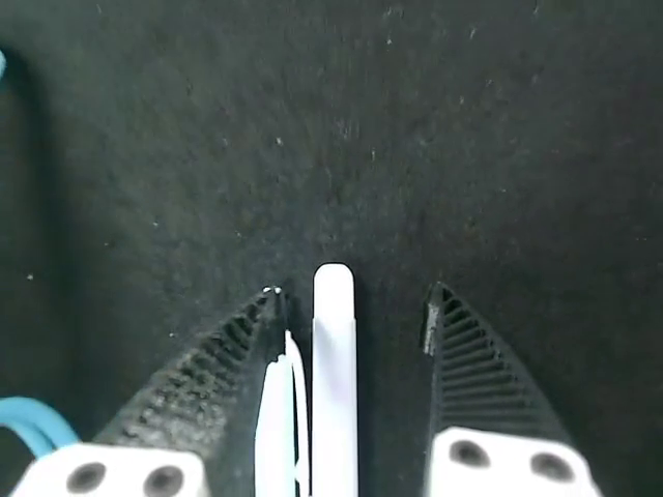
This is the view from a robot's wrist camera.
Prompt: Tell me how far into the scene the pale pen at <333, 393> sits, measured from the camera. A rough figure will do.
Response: about 13 centimeters

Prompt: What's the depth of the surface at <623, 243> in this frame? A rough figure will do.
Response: about 14 centimeters

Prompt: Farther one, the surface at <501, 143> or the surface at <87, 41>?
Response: the surface at <87, 41>

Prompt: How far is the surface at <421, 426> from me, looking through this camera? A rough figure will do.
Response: about 14 centimeters

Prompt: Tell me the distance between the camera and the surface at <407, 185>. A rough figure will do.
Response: about 15 centimeters

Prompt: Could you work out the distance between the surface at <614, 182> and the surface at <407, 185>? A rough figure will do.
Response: about 6 centimeters

